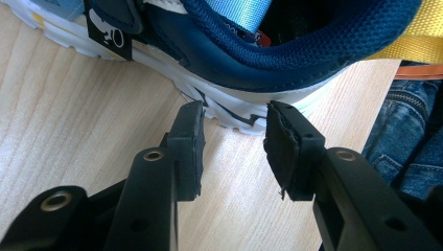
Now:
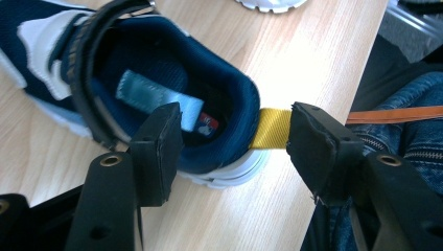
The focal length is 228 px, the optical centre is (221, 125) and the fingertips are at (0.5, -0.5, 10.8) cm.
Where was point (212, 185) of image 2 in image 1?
[244, 131]
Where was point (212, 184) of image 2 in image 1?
[245, 129]
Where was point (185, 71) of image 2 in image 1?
out of view
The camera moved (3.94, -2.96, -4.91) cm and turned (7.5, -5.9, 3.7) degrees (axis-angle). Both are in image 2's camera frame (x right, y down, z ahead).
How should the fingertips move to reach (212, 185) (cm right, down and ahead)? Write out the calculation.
Match in image 1: (244, 131)
Lens distortion: small
With the camera's turn undone = (244, 131) rotated by (-7.5, 5.9, -3.7) degrees = (270, 159)
Disparity in x = 270 - 212 = 58 px
Pixels from centre = 270 - 221 = 49 px
Depth = (focal length × move right - pixels from centre × move ahead) / disparity = (228 × 3.94 - 49 × (-4.91)) / 58 = (898.32 - (-240.59)) / 58 = 1138.91 / 58 = 19.6 cm
Right of the camera = (x - centre x) × depth / focal length = (212 - 221) × 19.6 / 228 = -0.8 cm
Down from the camera = (y - centre y) × depth / focal length = (185 - 125) × 19.6 / 228 = 5.2 cm
Offset = (right, down, depth) - fingertips = (-0.8, 5.2, 19.6) - (0.5, -0.5, 10.8) = (-1.3, 5.7, 8.8) cm
Would the fingertips close on that exact spot? no
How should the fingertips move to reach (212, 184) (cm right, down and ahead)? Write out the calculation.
Match in image 1: (245, 129)
Lens distortion: small
With the camera's turn undone = (245, 129) rotated by (-7.5, 5.9, -3.7) degrees = (271, 157)
Disparity in x = 271 - 212 = 59 px
Pixels from centre = 271 - 221 = 50 px
Depth = (focal length × move right - pixels from centre × move ahead) / disparity = (228 × 3.94 - 50 × (-4.91)) / 59 = (898.32 - (-245.5)) / 59 = 1143.82 / 59 = 19.4 cm
Right of the camera = (x - centre x) × depth / focal length = (212 - 221) × 19.4 / 228 = -0.8 cm
Down from the camera = (y - centre y) × depth / focal length = (184 - 125) × 19.4 / 228 = 5.0 cm
Offset = (right, down, depth) - fingertips = (-0.8, 5.0, 19.4) - (0.5, -0.5, 10.8) = (-1.3, 5.5, 8.6) cm
Would the fingertips close on that exact spot? no
